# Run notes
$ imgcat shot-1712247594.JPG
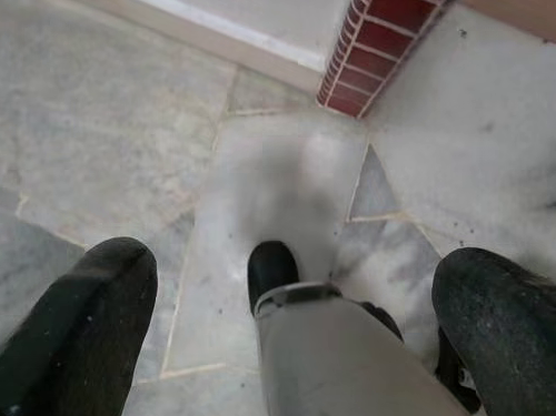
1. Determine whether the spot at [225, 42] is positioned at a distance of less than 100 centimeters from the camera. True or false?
True
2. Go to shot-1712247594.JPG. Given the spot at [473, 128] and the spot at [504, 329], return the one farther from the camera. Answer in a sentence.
The spot at [473, 128] is the more distant one.
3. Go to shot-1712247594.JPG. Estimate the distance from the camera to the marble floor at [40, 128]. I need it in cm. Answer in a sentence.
It's about 65.4 centimeters away.
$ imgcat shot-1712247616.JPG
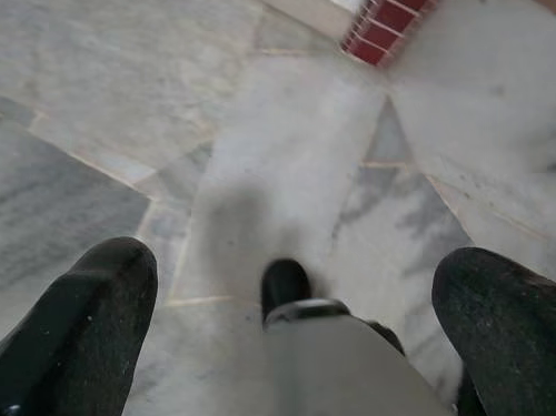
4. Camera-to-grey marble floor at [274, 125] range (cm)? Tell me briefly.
Roughly 66.7 centimeters.
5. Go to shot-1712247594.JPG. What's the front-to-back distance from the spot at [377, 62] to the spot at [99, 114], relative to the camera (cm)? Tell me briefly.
Roughly 20.0 centimeters.
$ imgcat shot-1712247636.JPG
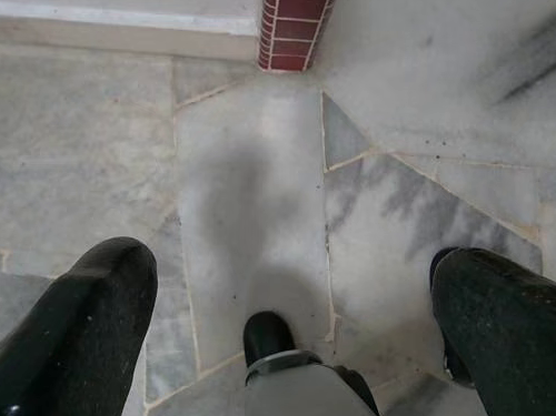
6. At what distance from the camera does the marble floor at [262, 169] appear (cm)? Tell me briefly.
65.2 centimeters from the camera.
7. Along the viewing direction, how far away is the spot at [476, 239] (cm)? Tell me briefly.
Estimated at 66.7 centimeters.
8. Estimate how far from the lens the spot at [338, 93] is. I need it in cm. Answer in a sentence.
The depth is 66.3 centimeters.
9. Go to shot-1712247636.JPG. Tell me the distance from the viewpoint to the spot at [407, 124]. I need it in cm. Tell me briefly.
Close to 66.8 centimeters.
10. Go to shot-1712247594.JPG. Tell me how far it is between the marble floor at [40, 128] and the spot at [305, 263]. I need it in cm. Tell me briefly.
Somewhere around 43.4 centimeters.
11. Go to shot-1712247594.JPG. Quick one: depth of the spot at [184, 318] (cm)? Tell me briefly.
Close to 63.4 centimeters.
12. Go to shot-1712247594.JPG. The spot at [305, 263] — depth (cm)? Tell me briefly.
Somewhere near 64.3 centimeters.
